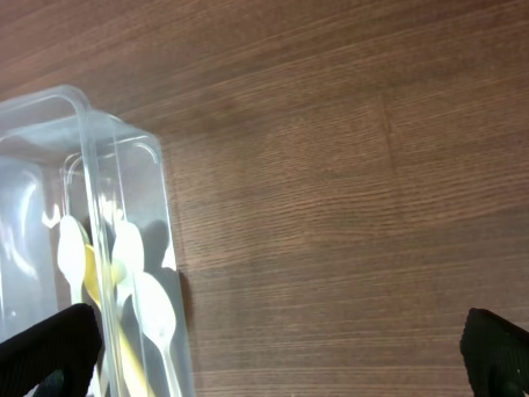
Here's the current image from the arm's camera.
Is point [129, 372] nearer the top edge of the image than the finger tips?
no
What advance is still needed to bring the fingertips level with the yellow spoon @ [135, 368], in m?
0.15 meters
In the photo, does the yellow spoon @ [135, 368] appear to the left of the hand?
yes
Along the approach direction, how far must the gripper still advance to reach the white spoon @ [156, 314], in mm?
163 millimeters
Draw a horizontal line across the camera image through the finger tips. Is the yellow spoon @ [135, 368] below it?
yes
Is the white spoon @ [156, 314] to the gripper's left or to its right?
left
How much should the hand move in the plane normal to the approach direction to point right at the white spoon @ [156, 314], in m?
left by 0.10 meters, then down by 0.15 meters
